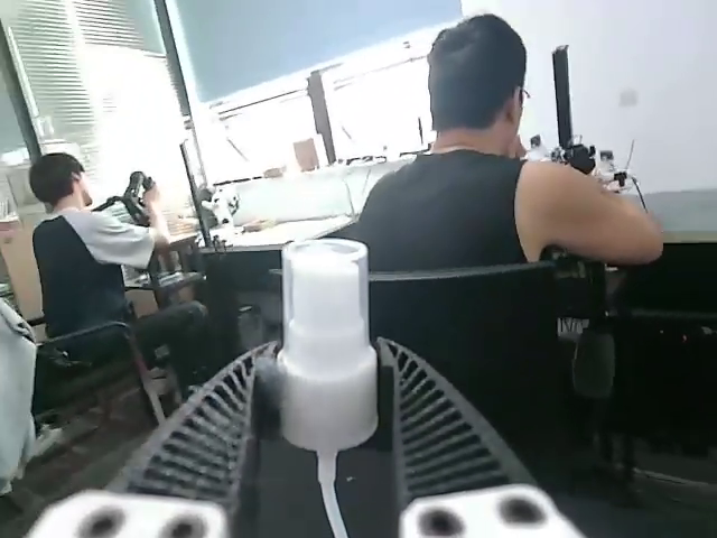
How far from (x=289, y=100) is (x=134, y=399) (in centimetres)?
174.7

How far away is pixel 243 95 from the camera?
3002 mm

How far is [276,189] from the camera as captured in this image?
282.0cm

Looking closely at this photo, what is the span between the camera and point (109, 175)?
3150 mm

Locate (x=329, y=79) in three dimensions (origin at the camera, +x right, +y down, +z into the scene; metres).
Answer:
(-0.118, -0.985, 2.713)

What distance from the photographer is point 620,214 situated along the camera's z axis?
75.5cm

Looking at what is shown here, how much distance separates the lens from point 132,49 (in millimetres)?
3193

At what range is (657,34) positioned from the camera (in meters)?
1.881

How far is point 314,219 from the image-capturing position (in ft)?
8.897

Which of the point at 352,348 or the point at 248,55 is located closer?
the point at 352,348

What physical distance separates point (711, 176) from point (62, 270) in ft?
7.995

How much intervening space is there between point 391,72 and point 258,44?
844mm

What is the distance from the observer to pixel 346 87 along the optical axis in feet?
8.800

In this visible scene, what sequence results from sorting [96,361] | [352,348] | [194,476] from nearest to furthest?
[194,476]
[352,348]
[96,361]

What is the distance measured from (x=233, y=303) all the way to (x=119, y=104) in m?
1.639

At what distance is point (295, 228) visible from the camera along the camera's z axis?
2521 mm

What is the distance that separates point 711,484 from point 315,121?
2329 mm

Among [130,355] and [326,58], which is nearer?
[130,355]

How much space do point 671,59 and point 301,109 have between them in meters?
1.745

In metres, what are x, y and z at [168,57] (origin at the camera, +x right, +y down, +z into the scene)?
(-1.160, -1.303, 3.226)

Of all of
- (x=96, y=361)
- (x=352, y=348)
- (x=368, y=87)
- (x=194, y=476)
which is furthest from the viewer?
(x=368, y=87)

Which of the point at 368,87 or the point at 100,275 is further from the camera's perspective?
the point at 368,87

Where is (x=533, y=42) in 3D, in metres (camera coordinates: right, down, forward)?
(0.745, -0.909, 2.092)
